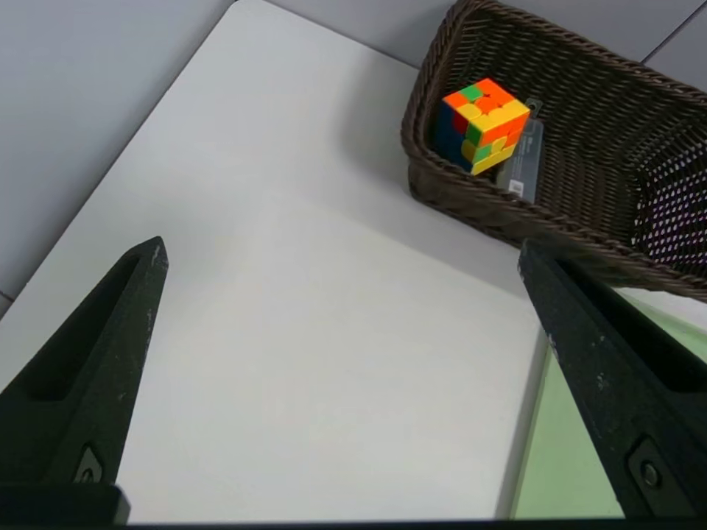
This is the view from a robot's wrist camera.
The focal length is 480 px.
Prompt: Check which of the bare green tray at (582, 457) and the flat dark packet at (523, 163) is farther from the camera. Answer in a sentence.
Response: The farther one is the flat dark packet.

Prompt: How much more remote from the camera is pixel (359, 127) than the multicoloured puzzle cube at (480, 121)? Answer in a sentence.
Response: Pixel (359, 127) is farther by 7.0cm.

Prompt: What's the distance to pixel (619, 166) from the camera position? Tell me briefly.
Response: 53.1cm from the camera.

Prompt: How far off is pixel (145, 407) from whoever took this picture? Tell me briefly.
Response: 34.8cm from the camera.

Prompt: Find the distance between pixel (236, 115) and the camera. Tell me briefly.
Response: Roughly 46.4cm.

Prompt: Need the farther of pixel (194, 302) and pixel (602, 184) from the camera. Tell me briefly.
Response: Looks like pixel (602, 184).

